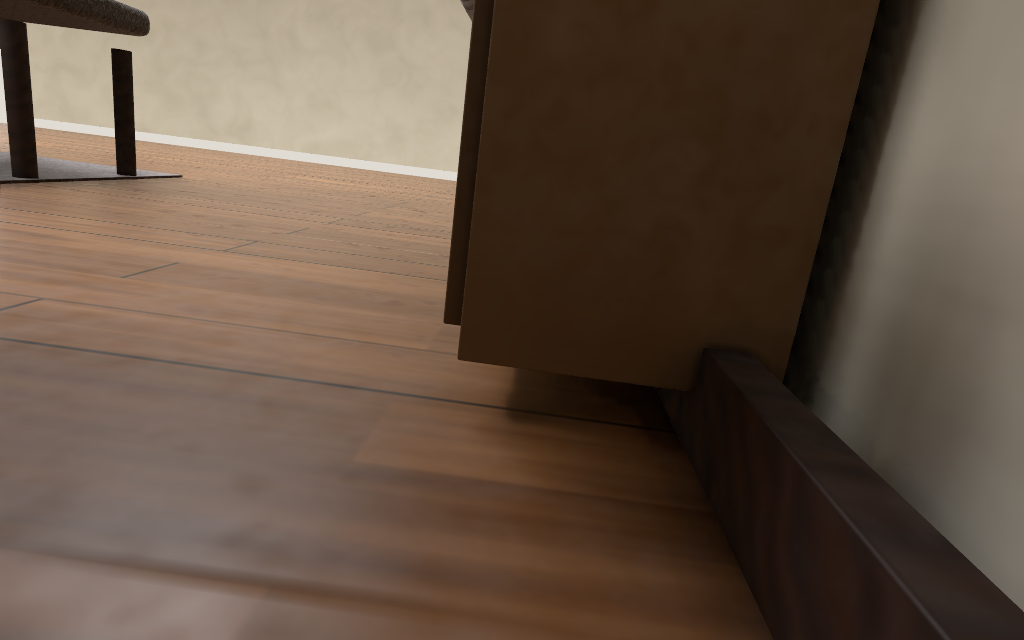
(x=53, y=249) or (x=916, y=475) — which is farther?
(x=53, y=249)

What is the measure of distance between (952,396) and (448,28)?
7.003 meters

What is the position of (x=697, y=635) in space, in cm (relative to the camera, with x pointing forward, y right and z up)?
(30.2, 9.3, -15.9)

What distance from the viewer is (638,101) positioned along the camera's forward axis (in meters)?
0.445

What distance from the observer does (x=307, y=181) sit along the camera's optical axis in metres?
2.839

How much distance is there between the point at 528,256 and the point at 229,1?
7.648 m

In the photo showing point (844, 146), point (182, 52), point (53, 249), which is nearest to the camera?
point (844, 146)

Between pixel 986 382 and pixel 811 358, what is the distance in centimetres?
19.7

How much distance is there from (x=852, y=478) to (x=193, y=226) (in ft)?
4.325

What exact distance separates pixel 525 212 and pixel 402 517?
0.243 m

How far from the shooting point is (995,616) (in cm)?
20.3

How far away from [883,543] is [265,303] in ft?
2.371

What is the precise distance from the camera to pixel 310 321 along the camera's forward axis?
0.727 meters

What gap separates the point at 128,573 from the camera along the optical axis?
0.295 meters

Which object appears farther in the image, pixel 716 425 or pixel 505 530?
pixel 716 425

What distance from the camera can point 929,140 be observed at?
0.393 meters

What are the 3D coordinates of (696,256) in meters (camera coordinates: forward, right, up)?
(0.471, 0.145, 0.050)

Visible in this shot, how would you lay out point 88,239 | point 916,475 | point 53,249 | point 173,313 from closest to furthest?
1. point 916,475
2. point 173,313
3. point 53,249
4. point 88,239

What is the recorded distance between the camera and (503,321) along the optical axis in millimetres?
494

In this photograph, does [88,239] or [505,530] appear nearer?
[505,530]

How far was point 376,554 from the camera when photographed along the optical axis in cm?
33.1

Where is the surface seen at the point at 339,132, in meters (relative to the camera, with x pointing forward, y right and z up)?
(6.843, -1.969, 2.141)

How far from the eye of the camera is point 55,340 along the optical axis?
0.571 meters
